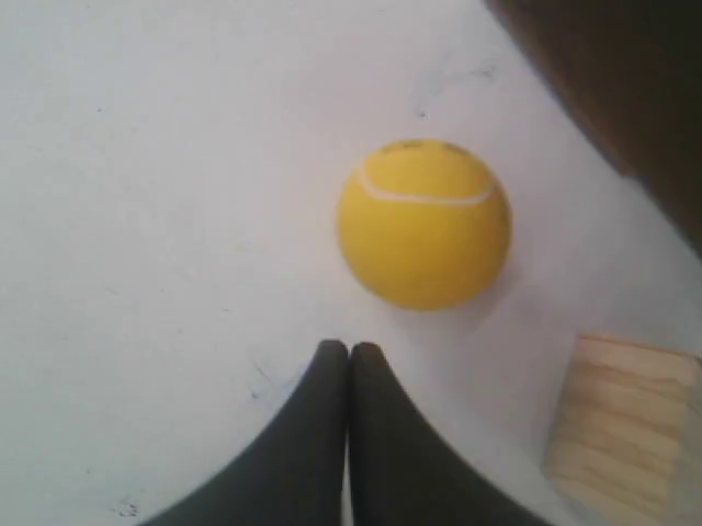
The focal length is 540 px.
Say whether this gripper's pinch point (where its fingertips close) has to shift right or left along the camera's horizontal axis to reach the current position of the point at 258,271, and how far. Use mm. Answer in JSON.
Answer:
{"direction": "left", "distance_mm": 33}

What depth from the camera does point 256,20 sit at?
20.3 cm

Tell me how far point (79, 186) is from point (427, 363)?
14.2 centimetres

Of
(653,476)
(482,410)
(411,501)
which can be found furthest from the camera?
(482,410)

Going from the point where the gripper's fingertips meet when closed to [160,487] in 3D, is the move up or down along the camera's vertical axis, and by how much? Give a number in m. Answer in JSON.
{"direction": "down", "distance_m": 0.054}

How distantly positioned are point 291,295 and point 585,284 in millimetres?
121

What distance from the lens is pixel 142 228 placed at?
19.2cm

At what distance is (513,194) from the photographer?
22.0cm

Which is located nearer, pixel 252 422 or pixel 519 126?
pixel 252 422

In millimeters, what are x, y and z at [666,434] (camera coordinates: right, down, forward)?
(97, 60, 168)

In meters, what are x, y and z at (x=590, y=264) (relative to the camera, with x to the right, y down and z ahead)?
(0.099, 0.010, 0.224)

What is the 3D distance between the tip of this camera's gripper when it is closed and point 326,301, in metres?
0.084

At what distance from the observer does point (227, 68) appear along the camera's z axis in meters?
0.200

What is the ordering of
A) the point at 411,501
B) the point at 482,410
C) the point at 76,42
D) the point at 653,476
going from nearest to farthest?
1. the point at 411,501
2. the point at 653,476
3. the point at 76,42
4. the point at 482,410

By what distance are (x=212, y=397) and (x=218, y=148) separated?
90 mm

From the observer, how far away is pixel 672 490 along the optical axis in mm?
160

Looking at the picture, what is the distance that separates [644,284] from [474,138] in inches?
3.74

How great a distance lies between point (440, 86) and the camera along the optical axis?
0.216m

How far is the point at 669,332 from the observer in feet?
0.754

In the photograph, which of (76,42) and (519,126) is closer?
(76,42)

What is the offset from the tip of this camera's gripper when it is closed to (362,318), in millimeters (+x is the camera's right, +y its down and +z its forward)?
(5, -2, 85)

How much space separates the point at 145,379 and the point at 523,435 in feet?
0.476

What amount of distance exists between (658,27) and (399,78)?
0.384ft

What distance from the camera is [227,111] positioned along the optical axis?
7.85 inches

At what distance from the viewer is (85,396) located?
0.610 feet

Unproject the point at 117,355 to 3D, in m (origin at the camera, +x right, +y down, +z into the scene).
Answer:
(-0.080, 0.040, 0.188)

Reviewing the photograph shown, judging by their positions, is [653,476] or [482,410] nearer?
[653,476]
